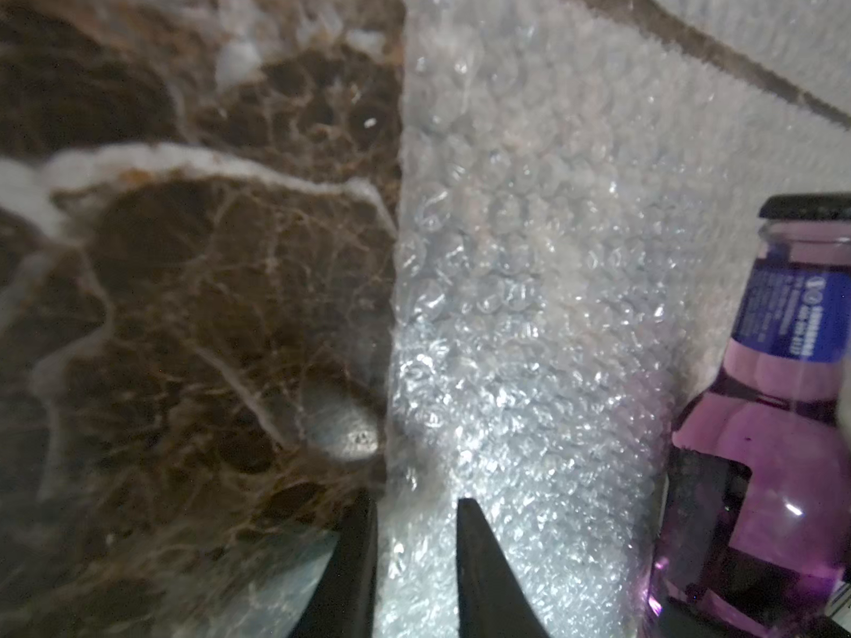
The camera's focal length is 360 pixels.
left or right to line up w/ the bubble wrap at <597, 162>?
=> right
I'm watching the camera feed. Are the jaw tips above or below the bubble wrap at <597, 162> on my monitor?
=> below
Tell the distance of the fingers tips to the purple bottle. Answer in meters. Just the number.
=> 0.123
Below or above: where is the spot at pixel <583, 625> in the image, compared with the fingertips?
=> below
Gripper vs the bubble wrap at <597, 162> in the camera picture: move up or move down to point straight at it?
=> up
